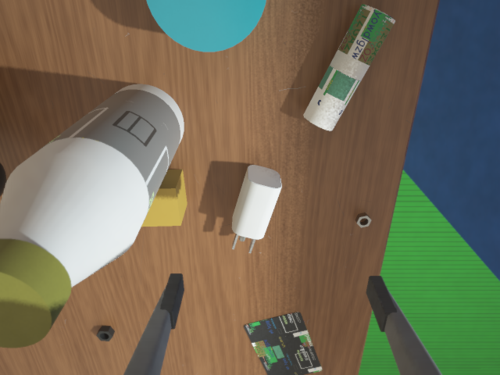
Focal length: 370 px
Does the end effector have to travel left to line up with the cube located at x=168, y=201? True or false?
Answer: True.
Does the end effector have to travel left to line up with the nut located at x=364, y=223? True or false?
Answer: False.
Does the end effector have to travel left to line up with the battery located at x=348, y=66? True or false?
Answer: False.
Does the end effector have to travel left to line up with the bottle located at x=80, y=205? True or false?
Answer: True.
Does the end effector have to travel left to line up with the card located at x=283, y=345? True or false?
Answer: False.
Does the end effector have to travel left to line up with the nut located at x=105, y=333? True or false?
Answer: True.
